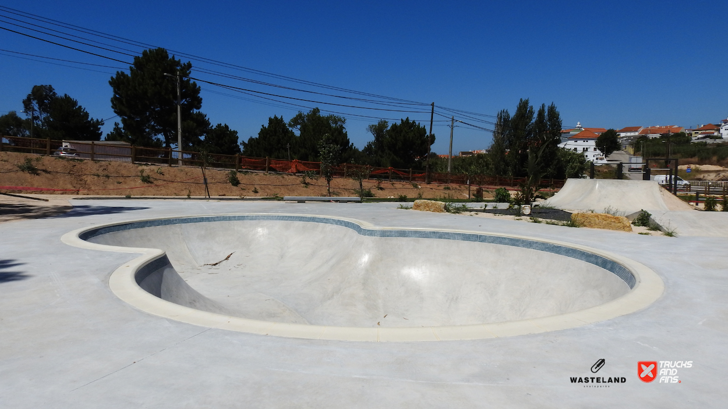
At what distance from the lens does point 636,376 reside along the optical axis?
3168 millimetres

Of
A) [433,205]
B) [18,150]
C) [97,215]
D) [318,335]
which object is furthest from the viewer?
[18,150]

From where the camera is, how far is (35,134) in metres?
58.3

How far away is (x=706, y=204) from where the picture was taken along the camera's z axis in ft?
49.6

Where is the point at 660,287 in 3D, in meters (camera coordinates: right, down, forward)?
(4.14, 1.15, 5.48)

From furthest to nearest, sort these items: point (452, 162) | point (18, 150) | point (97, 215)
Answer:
1. point (452, 162)
2. point (18, 150)
3. point (97, 215)

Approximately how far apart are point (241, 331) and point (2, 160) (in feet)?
93.3

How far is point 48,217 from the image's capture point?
12.0m

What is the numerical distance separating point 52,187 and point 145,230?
17450 mm

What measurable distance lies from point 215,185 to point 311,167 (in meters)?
9.21

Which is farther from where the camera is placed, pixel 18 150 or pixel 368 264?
pixel 18 150

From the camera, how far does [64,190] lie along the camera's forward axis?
22422 millimetres

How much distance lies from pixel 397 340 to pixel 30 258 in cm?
674

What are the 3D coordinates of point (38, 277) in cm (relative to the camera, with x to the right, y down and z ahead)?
(-468, 105, 565)

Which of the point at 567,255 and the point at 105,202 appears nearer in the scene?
the point at 567,255

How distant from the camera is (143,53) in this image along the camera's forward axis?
1564 inches

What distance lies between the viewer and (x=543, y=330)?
13.4ft

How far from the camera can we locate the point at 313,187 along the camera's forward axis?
30.5 meters

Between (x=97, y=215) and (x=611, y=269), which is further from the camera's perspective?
(x=97, y=215)

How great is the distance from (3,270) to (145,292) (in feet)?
9.23

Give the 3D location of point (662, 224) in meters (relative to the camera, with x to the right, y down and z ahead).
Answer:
(8.71, 0.58, 11.45)

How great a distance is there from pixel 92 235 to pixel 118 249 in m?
2.64

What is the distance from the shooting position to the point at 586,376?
3.14 m
